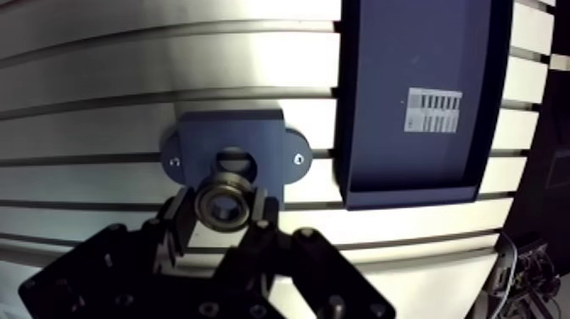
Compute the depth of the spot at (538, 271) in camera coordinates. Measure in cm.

About 151.3 cm from the camera.

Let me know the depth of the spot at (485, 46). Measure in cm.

21.2 cm or so.

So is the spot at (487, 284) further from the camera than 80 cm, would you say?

no

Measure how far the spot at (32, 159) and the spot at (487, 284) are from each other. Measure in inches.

I'd say 21.5 in.

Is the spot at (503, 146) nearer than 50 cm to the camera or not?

yes

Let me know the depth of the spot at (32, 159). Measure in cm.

That's 25.1 cm.

